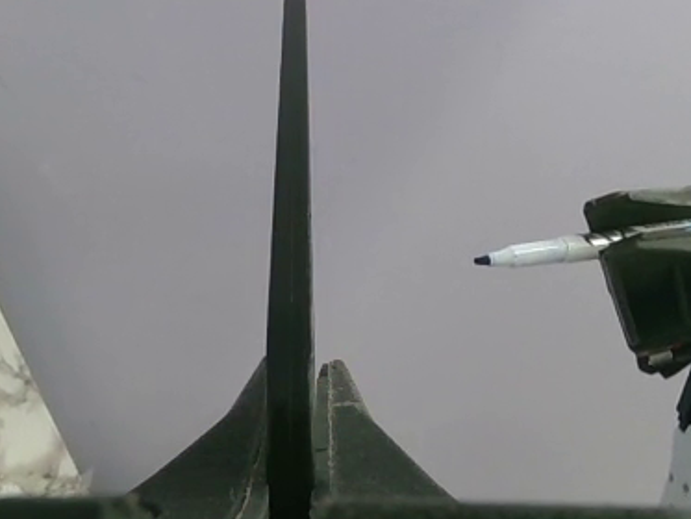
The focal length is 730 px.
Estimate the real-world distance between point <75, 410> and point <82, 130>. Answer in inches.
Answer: 11 inches
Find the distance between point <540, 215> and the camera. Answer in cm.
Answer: 72 centimetres
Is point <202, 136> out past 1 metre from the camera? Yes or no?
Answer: no
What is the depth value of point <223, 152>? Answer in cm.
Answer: 72 centimetres
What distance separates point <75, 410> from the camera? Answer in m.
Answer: 0.73 metres
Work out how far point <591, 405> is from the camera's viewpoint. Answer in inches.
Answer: 29 inches
